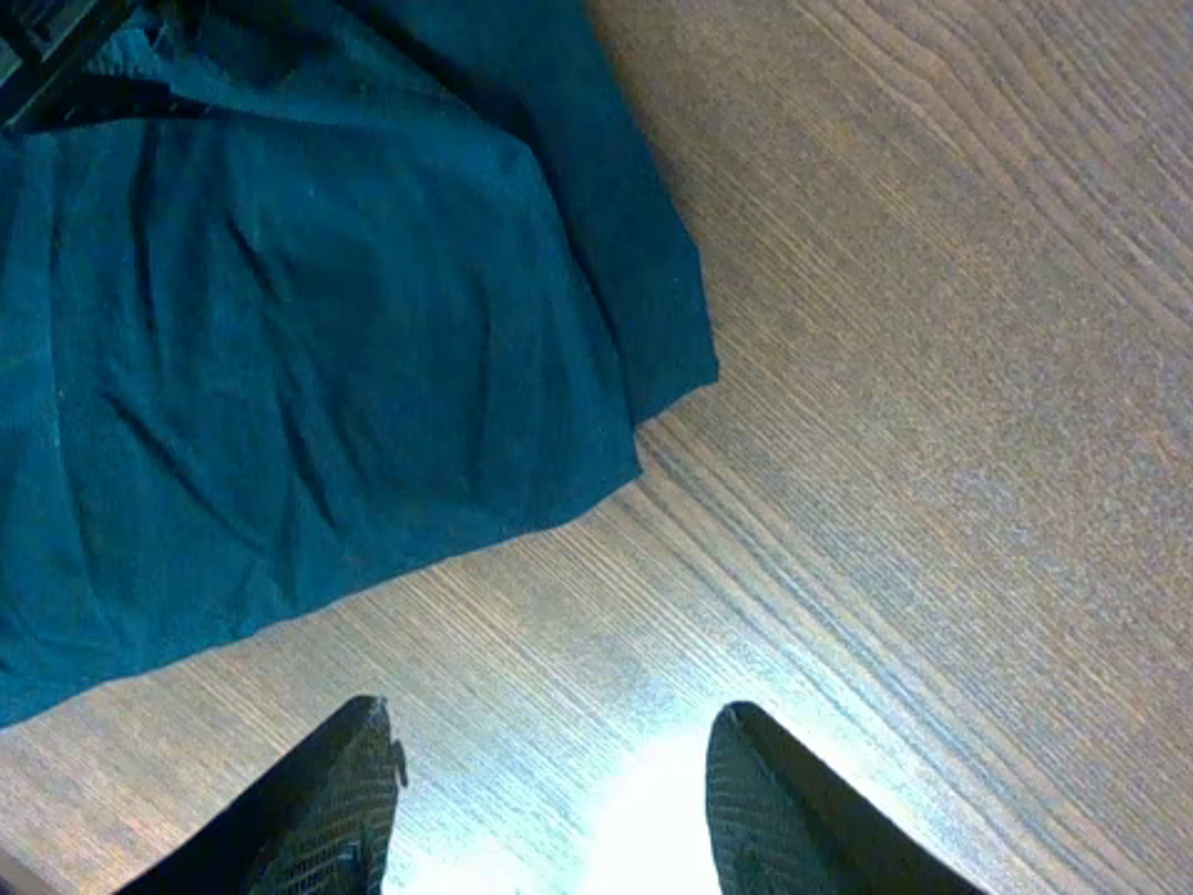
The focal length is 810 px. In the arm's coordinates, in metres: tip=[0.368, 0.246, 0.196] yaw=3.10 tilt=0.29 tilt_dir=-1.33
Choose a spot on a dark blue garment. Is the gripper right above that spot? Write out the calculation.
Dark blue garment: at (212, 361)
Spot straight below the gripper: (598, 464)
Offset right in the picture ≈ -0.137 m
Offset up in the picture ≈ 0.035 m
Picture right, in the arm's axes = (cos(yaw), sin(yaw)) = (cos(3.10), sin(3.10)) = (-0.999, 0.042)
Picture up, in the arm's axes = (-sin(yaw), cos(yaw)) = (-0.042, -0.999)
Move = offset right × picture right + offset up × picture up = -0.137 × (-0.999, 0.042) + 0.035 × (-0.042, -0.999) = (0.135, -0.041) m
New position = tip + move = (0.368, 0.246) + (0.135, -0.041) = (0.503, 0.205) m
Distance to move = √(0.135² + (-0.041)²) = 0.141 m
Lined up (within 0.02 m)? 0.141 ≥ 0.02, so no
